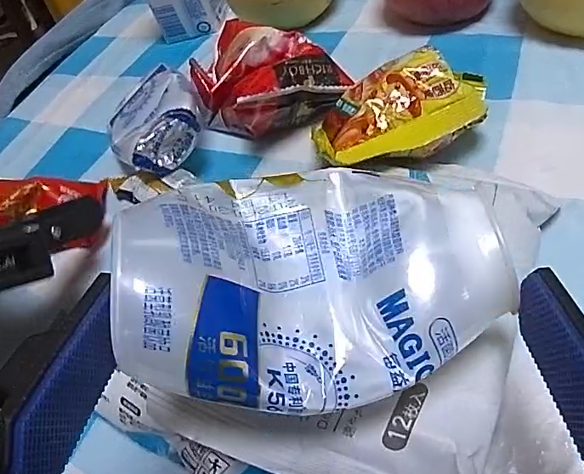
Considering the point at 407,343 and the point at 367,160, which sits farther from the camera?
the point at 367,160

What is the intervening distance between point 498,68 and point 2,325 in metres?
0.292

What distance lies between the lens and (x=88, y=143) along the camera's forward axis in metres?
0.321

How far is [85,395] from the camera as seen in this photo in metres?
0.095

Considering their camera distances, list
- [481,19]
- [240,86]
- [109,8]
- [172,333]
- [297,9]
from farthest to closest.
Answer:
[109,8], [297,9], [481,19], [240,86], [172,333]

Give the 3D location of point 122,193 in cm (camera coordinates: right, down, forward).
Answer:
(-9.0, -2.1, 26.8)

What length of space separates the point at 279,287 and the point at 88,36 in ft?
1.462

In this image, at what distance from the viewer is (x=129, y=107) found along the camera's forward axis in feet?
0.919

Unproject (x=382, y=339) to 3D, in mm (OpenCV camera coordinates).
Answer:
(19, 22, 111)

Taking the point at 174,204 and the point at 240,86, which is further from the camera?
the point at 240,86

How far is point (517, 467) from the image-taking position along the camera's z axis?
0.455 ft

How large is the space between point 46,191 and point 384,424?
7.47 inches

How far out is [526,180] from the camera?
202 mm

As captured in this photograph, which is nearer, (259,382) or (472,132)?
(259,382)

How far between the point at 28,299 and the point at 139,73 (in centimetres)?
19.3

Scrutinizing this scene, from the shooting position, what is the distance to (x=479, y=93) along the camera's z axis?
0.673ft

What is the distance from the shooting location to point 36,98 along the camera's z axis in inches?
15.64

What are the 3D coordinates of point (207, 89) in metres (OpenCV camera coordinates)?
(-0.044, -0.074, 0.258)

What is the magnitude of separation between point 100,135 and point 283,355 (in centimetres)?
26.3

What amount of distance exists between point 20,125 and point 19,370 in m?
0.352

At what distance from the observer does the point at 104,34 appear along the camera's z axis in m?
0.437

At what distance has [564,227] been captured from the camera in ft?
0.598

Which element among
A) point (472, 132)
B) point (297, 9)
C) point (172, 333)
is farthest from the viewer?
point (297, 9)
